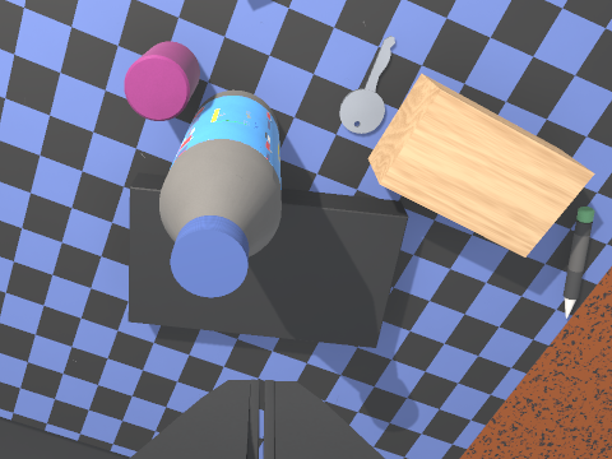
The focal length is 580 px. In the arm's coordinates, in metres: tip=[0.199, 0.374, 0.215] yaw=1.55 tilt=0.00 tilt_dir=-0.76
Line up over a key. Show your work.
Key: pixel (367, 98)
Spot straight below the gripper: (266, 202)
Gap right in the picture ~ 0.062 m
Gap up in the picture ~ 0.016 m
Picture right, in the arm's axes = (cos(yaw), sin(yaw)) = (cos(1.55), sin(1.55)) = (0.021, 1.000)
Picture up, in the arm's axes = (-sin(yaw), cos(yaw)) = (-1.000, 0.021)
Move = gap right * picture right + gap up * picture up = 0.062 * (0.021, 1.000) + 0.016 * (-1.000, 0.021) = (-0.015, 0.062) m
Target = tip + move = (0.199, 0.374) + (-0.015, 0.062) = (0.184, 0.436) m
Length of the move = sqrt((-0.015)**2 + 0.062**2) = 0.064 m
Already lined up (within 0.02 m)? 0.064 >= 0.02, so no
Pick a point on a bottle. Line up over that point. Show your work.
Bottle: pixel (223, 193)
Spot straight below the gripper: (266, 202)
Gap right in the picture ~ -0.018 m
Gap up in the picture ~ 0.009 m
Picture right, in the arm's axes = (cos(yaw), sin(yaw)) = (cos(1.55), sin(1.55)) = (0.021, 1.000)
Picture up, in the arm's axes = (-sin(yaw), cos(yaw)) = (-1.000, 0.021)
Move = gap right * picture right + gap up * picture up = -0.018 * (0.021, 1.000) + 0.009 * (-1.000, 0.021) = (-0.009, -0.018) m
Target = tip + move = (0.199, 0.374) + (-0.009, -0.018) = (0.190, 0.356) m
Length of the move = sqrt((-0.009)**2 + (-0.018)**2) = 0.02012 m
Already lined up (within 0.02 m)? 0.02012 >= 0.02, so no
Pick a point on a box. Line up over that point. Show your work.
Box: pixel (286, 281)
Spot straight below the gripper: (266, 202)
Gap right in the picture ~ 0.014 m
Gap up in the picture ~ -0.104 m
Picture right, in the arm's axes = (cos(yaw), sin(yaw)) = (cos(1.55), sin(1.55)) = (0.021, 1.000)
Picture up, in the arm's axes = (-sin(yaw), cos(yaw)) = (-1.000, 0.021)
Move = gap right * picture right + gap up * picture up = 0.014 * (0.021, 1.000) + (-0.104) * (-1.000, 0.021) = (0.104, 0.012) m
Target = tip + move = (0.199, 0.374) + (0.104, 0.012) = (0.303, 0.386) m
Length of the move = sqrt(0.104**2 + 0.012**2) = 0.105 m
Already lined up (within 0.02 m)? 0.105 >= 0.02, so no
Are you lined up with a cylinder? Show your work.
Cylinder: pixel (162, 80)
Spot straight below the gripper: (266, 202)
Gap right in the picture ~ -0.058 m
Gap up in the picture ~ 0.036 m
Picture right, in the arm's axes = (cos(yaw), sin(yaw)) = (cos(1.55), sin(1.55)) = (0.021, 1.000)
Picture up, in the arm's axes = (-sin(yaw), cos(yaw)) = (-1.000, 0.021)
Move = gap right * picture right + gap up * picture up = -0.058 * (0.021, 1.000) + 0.036 * (-1.000, 0.021) = (-0.037, -0.057) m
Target = tip + move = (0.199, 0.374) + (-0.037, -0.057) = (0.162, 0.317) m
Length of the move = sqrt((-0.037)**2 + (-0.057)**2) = 0.068 m
Lined up (within 0.02 m)? 0.068 >= 0.02, so no
